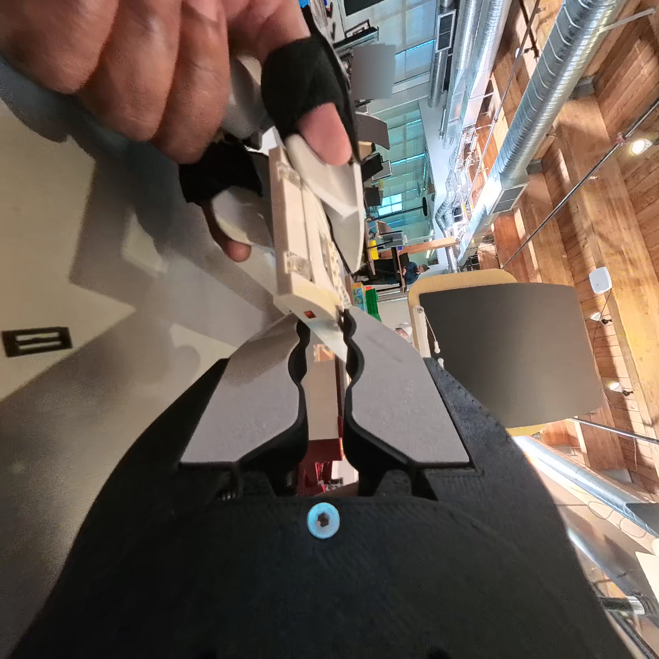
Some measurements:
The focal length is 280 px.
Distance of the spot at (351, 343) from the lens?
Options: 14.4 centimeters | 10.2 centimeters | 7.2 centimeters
10.2 centimeters
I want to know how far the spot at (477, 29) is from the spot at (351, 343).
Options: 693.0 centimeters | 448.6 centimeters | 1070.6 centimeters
693.0 centimeters
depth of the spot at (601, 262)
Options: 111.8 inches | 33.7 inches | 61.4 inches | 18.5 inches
111.8 inches
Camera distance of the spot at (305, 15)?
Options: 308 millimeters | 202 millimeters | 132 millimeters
132 millimeters
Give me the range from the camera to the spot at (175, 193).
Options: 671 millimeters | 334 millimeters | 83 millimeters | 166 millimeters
166 millimeters
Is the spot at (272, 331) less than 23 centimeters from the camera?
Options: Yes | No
Yes
